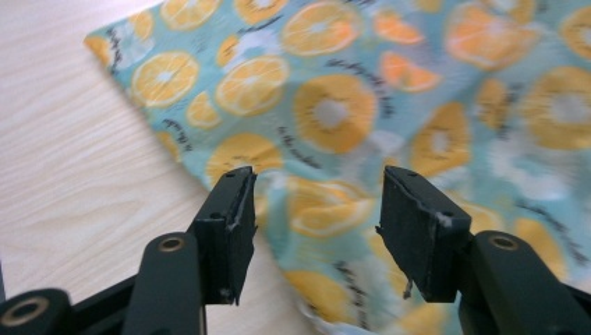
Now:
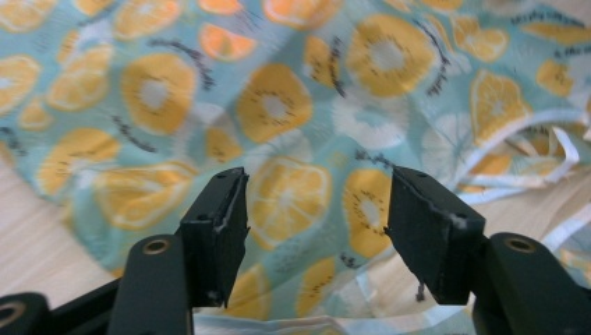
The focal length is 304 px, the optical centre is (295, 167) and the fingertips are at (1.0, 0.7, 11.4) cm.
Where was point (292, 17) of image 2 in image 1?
[478, 57]
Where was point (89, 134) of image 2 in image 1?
[254, 140]
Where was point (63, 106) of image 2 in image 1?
[234, 110]
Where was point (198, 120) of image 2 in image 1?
[376, 147]
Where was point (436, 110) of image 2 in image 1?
out of view
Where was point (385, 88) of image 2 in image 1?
[555, 140]
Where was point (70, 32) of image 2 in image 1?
[230, 37]
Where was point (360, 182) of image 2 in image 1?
[522, 230]
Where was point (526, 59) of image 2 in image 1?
out of view
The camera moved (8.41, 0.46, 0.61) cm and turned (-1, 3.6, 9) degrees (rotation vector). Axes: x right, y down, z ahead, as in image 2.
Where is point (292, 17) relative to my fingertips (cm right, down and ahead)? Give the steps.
In image 1: (478, 57)
Lens distortion: small
Corrected for the turn = (478, 57) rotated by (1, -3.6, -9) degrees = (435, 30)
Parallax in x = 435 − 292 = 143 px
Pixels from centre = 435 − 295 = 140 px
Depth = (focal length × move right − pixels from centre × move ahead) / parallax = (304 × 8.41 − 140 × 0.61) / 143 = (2556.64 − 85.4) / 143 = 2471.24 / 143 = 17.3 cm
Right of the camera = (x − centre x) × depth / focal length = (292 − 295) × 17.3 / 304 = -0.2 cm
Down from the camera = (y − centre y) × depth / focal length = (17 − 167) × 17.3 / 304 = -8.5 cm
From the fingertips = (right, down, depth) − fingertips = (-0.2, -8.5, 17.3) − (1.0, 0.7, 11.4) = (-1.2, -9.2, 5.9) cm
Is that point where the fingertips would close? no
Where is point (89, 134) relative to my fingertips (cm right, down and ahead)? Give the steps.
In image 1: (254, 140)
Lens distortion: small
Corrected for the turn = (254, 140) rotated by (1, -3.6, -9) degrees = (230, 143)
Parallax in x = 230 − 89 = 141 px
Pixels from centre = 230 − 295 = -65 px
Depth = (focal length × move right − pixels from centre × move ahead) / parallax = (304 × 8.41 − (-65) × 0.61) / 141 = (2556.64 − (-39.65)) / 141 = 2596.29 / 141 = 18.4 cm
Right of the camera = (x − centre x) × depth / focal length = (89 − 295) × 18.4 / 304 = -12.5 cm
Down from the camera = (y − centre y) × depth / focal length = (134 − 167) × 18.4 / 304 = -2.0 cm
From the fingertips = (right, down, depth) − fingertips = (-12.5, -2.0, 18.4) − (1.0, 0.7, 11.4) = (-13.5, -2.7, 7.0) cm
Is that point where the fingertips would close? no
